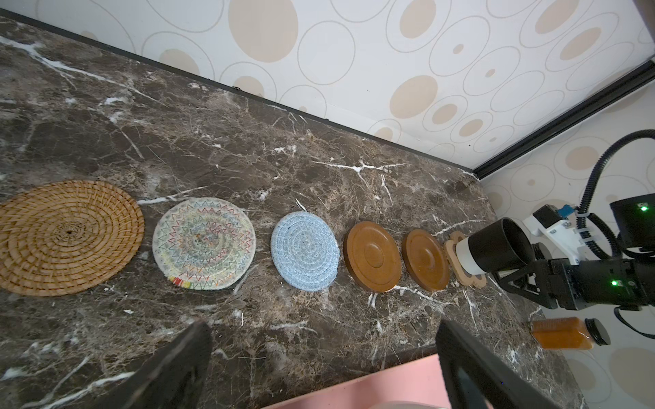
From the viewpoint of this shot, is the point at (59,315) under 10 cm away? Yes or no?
No
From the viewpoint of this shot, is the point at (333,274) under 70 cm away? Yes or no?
Yes
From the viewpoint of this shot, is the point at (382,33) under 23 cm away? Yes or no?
No
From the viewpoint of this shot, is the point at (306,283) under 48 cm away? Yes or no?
Yes
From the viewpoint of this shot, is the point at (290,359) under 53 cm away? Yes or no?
Yes
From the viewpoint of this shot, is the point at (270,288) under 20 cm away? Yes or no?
No
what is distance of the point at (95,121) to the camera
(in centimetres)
26.9
